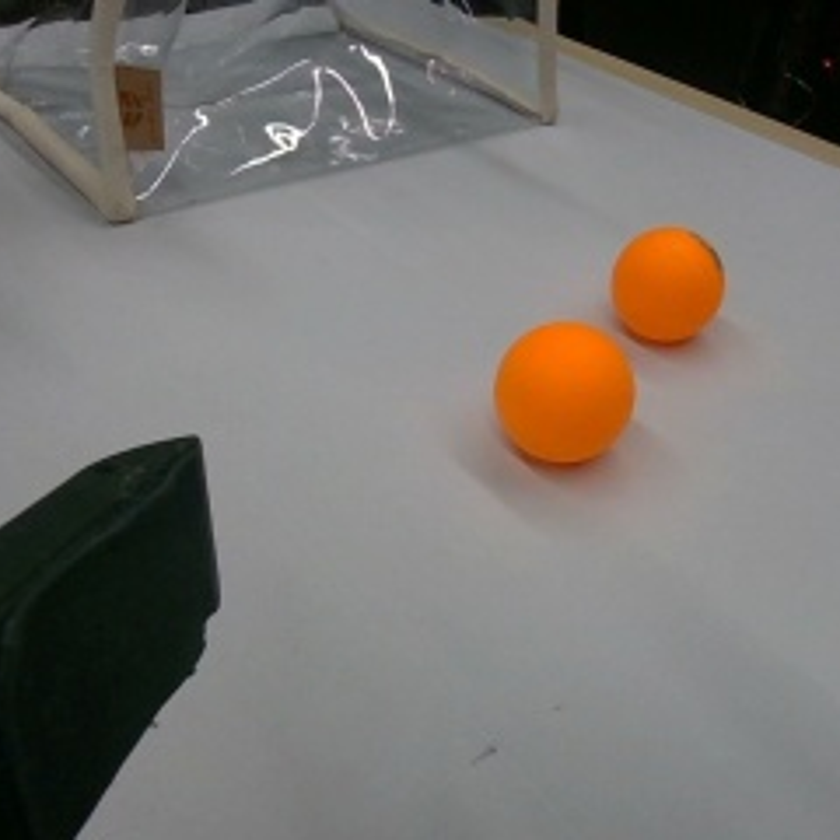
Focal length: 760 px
Measured from the camera, the orange ball at pixel (565, 383) is 203 mm away.
The orange ball at pixel (565, 383) has a width of 38 mm.
